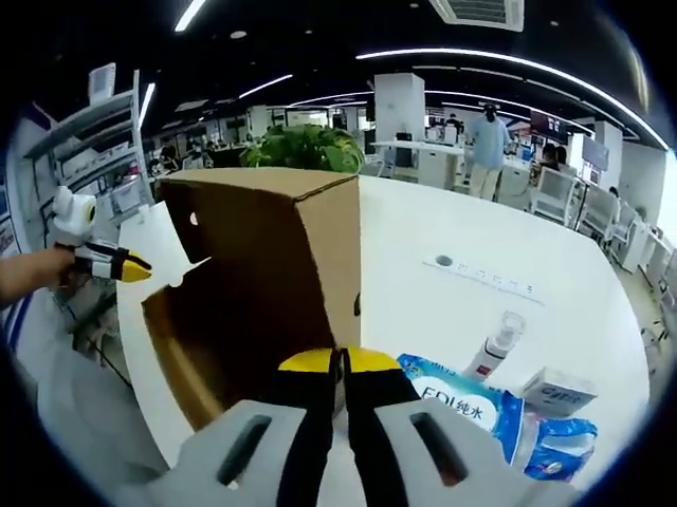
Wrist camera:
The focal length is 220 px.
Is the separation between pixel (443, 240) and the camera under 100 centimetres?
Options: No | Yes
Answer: Yes
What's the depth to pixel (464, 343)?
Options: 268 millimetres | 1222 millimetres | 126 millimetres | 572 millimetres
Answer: 268 millimetres
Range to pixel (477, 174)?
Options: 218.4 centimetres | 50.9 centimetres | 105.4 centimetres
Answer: 218.4 centimetres
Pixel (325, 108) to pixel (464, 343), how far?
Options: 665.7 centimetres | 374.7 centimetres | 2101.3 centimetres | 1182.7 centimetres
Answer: 665.7 centimetres
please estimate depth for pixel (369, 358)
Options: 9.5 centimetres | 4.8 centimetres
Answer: 9.5 centimetres
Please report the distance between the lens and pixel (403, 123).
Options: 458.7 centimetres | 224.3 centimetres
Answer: 458.7 centimetres
